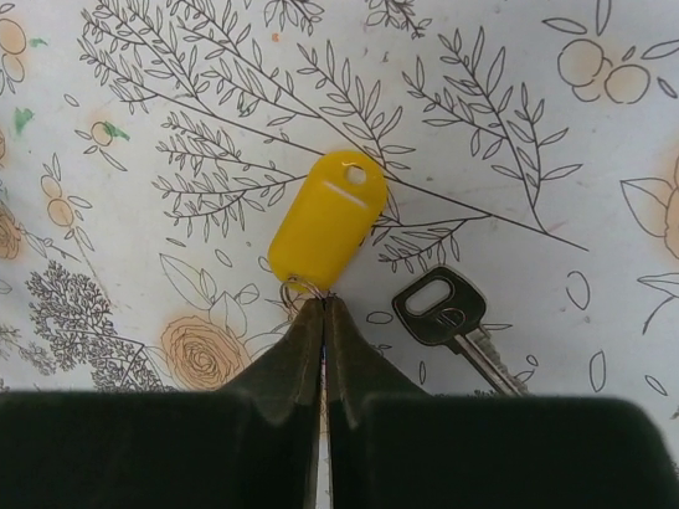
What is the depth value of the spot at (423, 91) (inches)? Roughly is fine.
Roughly 5in from the viewpoint.
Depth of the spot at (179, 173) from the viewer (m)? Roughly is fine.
I'd say 0.15m.
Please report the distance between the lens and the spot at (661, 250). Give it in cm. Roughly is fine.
About 11cm.
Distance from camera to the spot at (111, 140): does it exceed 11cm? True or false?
true
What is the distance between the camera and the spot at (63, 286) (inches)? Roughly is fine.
I'd estimate 8in.
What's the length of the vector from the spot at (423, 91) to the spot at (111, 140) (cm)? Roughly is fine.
About 10cm, straight-line.
